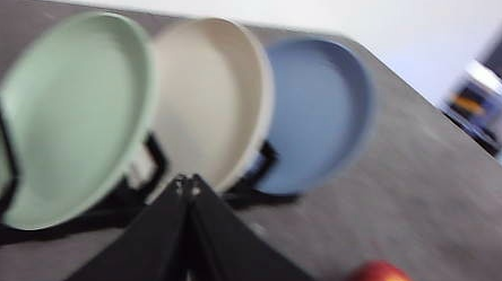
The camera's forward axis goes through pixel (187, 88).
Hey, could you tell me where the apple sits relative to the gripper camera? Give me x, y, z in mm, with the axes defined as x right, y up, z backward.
(179, -175, -484)
